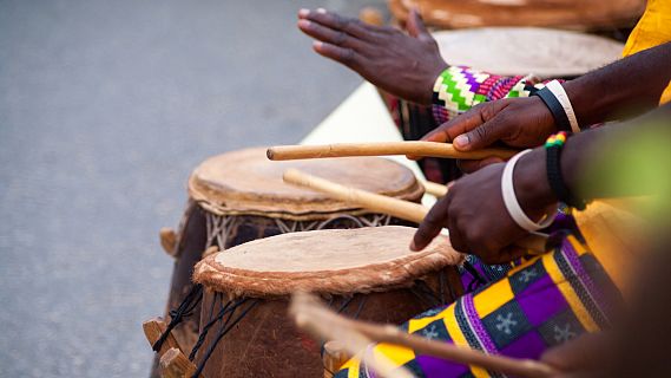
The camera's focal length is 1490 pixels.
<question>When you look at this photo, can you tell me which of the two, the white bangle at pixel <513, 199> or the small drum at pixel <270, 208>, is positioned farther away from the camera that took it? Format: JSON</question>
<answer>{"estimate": "small drum"}</answer>
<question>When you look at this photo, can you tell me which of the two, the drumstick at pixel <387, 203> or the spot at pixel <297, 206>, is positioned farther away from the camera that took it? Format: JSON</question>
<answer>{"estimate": "spot at pixel <297, 206>"}</answer>
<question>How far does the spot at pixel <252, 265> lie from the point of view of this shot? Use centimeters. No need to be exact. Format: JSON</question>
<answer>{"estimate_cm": 172}</answer>
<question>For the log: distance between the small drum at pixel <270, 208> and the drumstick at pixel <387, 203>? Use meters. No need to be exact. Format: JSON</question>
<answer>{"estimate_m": 0.39}</answer>
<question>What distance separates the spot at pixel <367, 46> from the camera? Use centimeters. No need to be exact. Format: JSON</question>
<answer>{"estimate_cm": 227}</answer>
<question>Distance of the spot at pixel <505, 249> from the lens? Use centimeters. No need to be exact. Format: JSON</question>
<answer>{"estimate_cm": 154}</answer>
